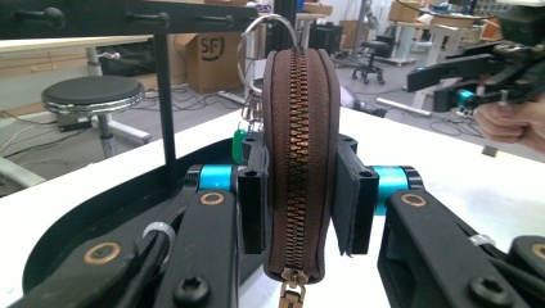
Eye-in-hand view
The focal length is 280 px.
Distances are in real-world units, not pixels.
What's the as-the-crow-flies distance from the spot at pixel (138, 75) to the spot at pixel (504, 18)? Roughly is fine.
=> About 2.6 m apart.
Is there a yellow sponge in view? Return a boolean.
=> False
If you measured straight from the spot at pixel (12, 180) to the brown zip pouch at (298, 148) with a ruler, what would you get? Roughly is fine.
=> Somewhere around 1.7 m.
Any idea how far the spot at pixel (369, 90) is from the spot at pixel (125, 22)? Roughly is fine.
=> About 3.0 m apart.
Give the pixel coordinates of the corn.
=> This photo doesn't show any corn.
